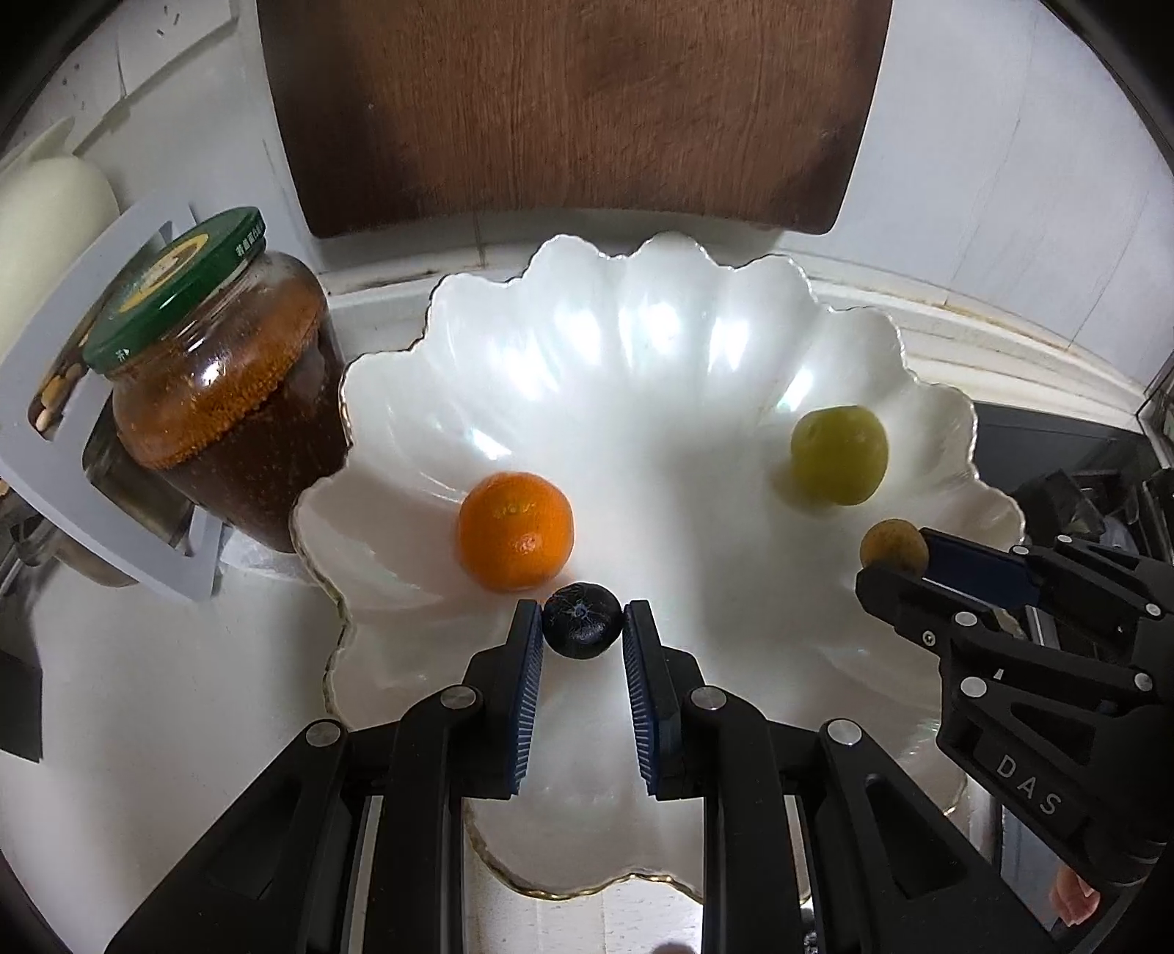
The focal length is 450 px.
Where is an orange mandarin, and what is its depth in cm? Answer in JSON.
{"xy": [514, 529], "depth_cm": 15.6}
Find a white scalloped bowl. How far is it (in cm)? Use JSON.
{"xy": [659, 352], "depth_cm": 23.1}
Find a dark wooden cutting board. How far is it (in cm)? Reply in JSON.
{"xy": [572, 111], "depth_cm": 13.5}
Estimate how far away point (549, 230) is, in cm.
21.6
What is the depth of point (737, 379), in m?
0.231
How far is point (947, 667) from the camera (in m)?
0.080
